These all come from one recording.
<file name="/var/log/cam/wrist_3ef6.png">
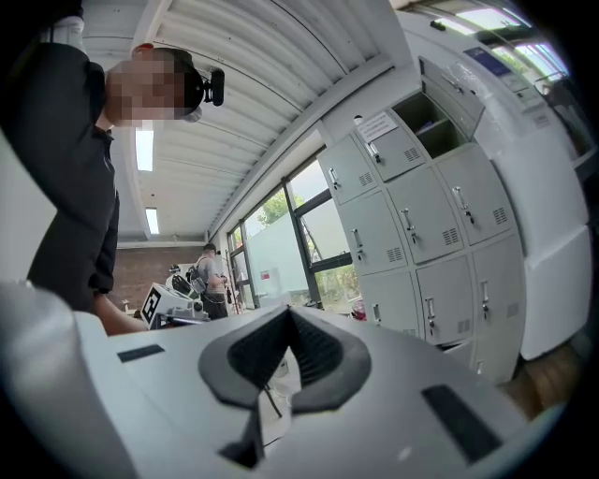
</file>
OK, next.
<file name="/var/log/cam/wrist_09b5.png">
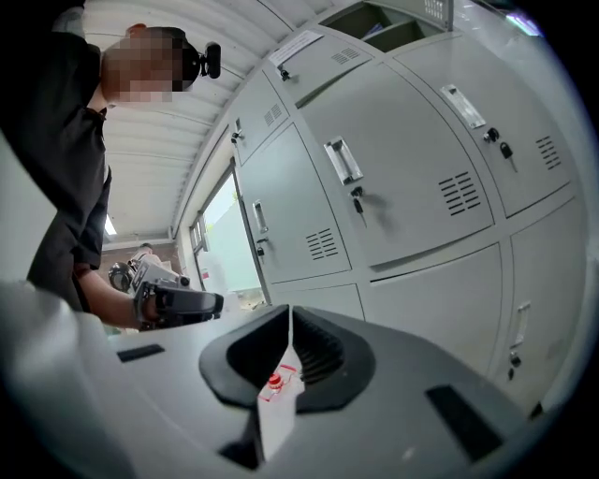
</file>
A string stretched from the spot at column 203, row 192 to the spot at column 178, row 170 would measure 0.6 meters.
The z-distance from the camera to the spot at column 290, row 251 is 0.4 meters.
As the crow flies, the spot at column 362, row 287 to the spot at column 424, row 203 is 0.2 meters.
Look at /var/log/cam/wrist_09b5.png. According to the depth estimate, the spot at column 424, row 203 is 0.2 meters from the camera.
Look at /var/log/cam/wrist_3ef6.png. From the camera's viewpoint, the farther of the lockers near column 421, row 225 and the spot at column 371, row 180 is the spot at column 371, row 180.
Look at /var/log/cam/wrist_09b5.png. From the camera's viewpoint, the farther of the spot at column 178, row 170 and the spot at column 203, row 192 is the spot at column 203, row 192.
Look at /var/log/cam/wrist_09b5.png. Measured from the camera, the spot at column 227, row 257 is 2.1 meters away.
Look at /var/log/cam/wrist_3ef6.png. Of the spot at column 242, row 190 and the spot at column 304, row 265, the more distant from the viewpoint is the spot at column 242, row 190.
